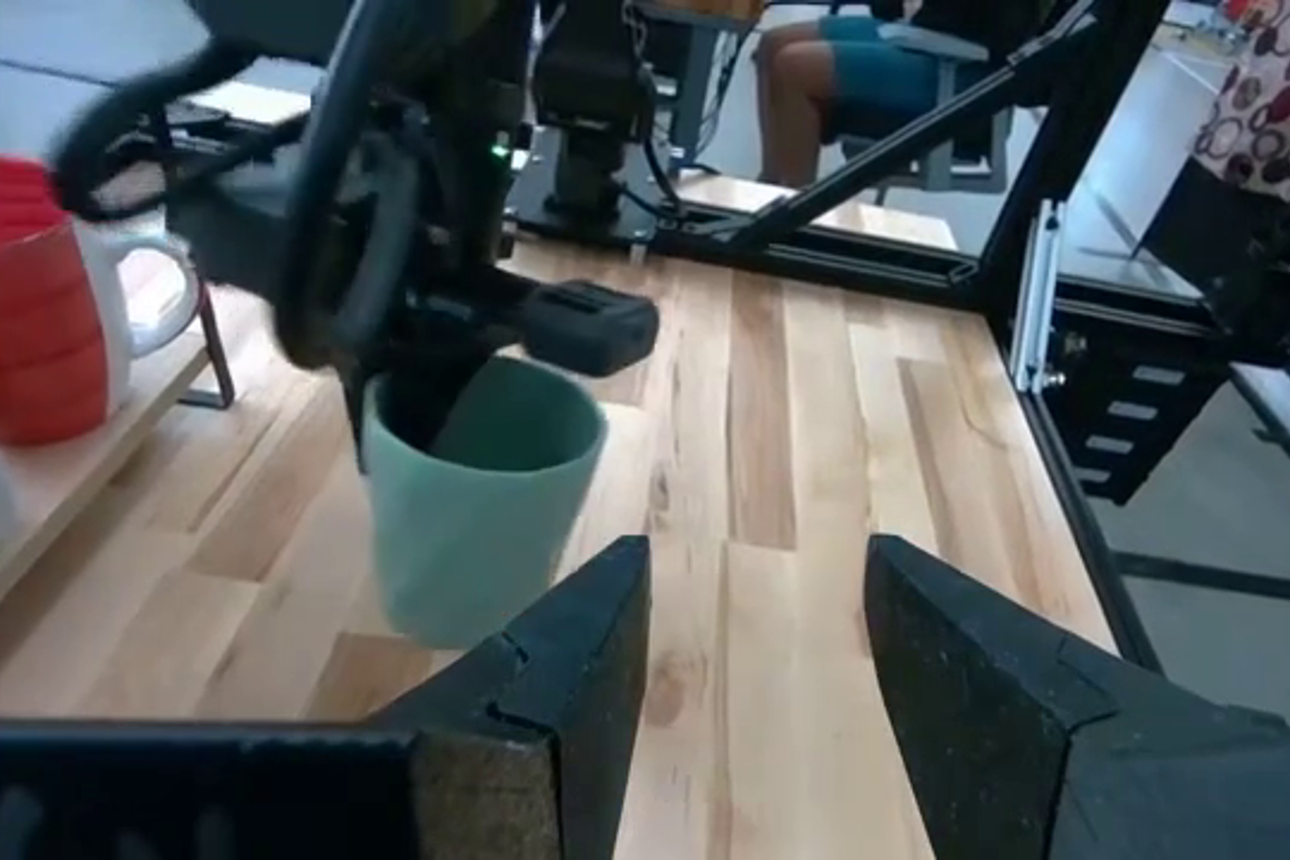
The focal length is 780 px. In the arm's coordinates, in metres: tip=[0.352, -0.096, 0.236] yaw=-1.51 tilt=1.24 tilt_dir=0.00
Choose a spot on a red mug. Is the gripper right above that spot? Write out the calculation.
Red mug: pixel (37, 338)
Going straight down, the gripper lands: below the image
Offset right in the image ≈ -0.258 m
Offset up in the image ≈ 0.192 m
Image right, in the arm's axes = (cos(yaw), sin(yaw)) = (cos(-1.51), sin(-1.51)) = (0.061, -0.998)
Image up, in the arm's axes = (-sin(yaw), cos(yaw)) = (0.998, 0.061)
Move = offset right * image right + offset up * image up = -0.258 * (0.061, -0.998) + 0.192 * (0.998, 0.061) = (0.176, 0.269) m
New position = tip + move = (0.352, -0.096) + (0.176, 0.269) = (0.528, 0.173) m
Length of the move = sqrt(0.176^2 + 0.269^2) = 0.321 m
Lined up (within 0.02 m)? 0.321 >= 0.02, so no
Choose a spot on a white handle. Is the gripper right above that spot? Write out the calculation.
White handle: pixel (154, 335)
Going straight down, the gripper lands: below the image
Offset right in the image ≈ -0.243 m
Offset up in the image ≈ 0.236 m
Image right, in the arm's axes = (cos(yaw), sin(yaw)) = (cos(-1.51), sin(-1.51)) = (0.061, -0.998)
Image up, in the arm's axes = (-sin(yaw), cos(yaw)) = (0.998, 0.061)
Move = offset right * image right + offset up * image up = -0.243 * (0.061, -0.998) + 0.236 * (0.998, 0.061) = (0.221, 0.257) m
New position = tip + move = (0.352, -0.096) + (0.221, 0.257) = (0.573, 0.161) m
Length of the move = sqrt(0.221^2 + 0.257^2) = 0.339 m
Lined up (within 0.02 m)? 0.339 >= 0.02, so no
